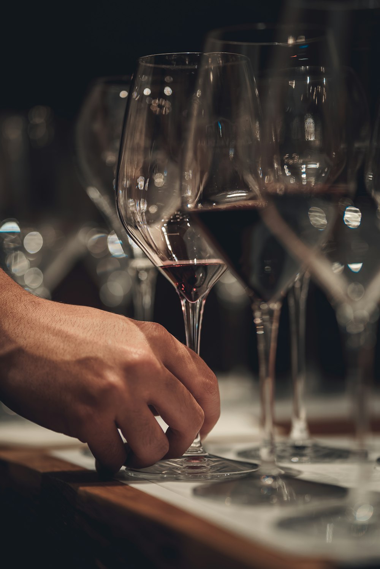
Operator: what depth is the blurred wine glass @ 247,193 at
Robot: Roughly 59.5 cm
Operator: Estimate the blurred wine glass @ 247,193's real width, not how big it looks in the image.
Robot: Roughly 8.2 cm
Operator: Tell me which is bigger: the wine glass stem @ 360,399 or the blurred wine glass @ 247,193.
Robot: The blurred wine glass
Operator: How wide is the wine glass stem @ 360,399 from the gripper's point of view?
Robot: Roughly 0.8 cm
Operator: How long is the stemware foot @ 270,491 physically?
Robot: Roughly 7.8 cm
